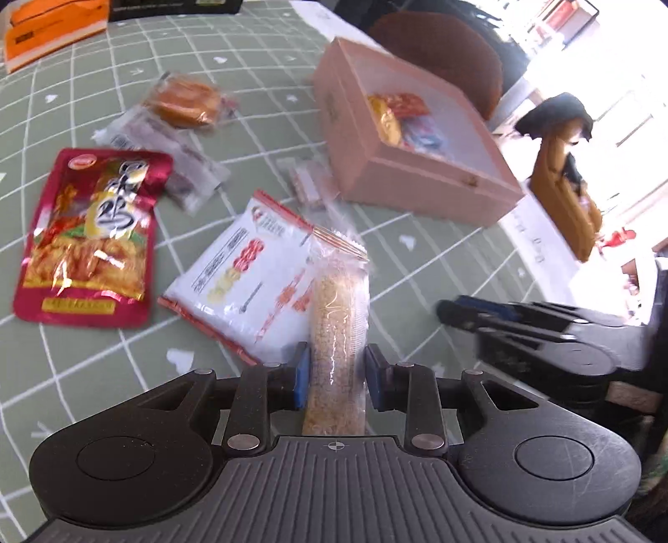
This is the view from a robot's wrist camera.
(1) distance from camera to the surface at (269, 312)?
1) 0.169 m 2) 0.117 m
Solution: 1
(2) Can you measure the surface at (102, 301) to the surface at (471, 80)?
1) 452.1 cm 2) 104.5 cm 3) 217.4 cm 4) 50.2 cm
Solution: 2
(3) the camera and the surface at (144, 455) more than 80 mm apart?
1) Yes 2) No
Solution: 2
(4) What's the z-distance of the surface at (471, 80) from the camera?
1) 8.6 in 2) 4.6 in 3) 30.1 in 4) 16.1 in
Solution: 3
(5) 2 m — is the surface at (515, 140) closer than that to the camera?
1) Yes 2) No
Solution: 2
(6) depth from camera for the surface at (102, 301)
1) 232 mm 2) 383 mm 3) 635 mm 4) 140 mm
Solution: 4
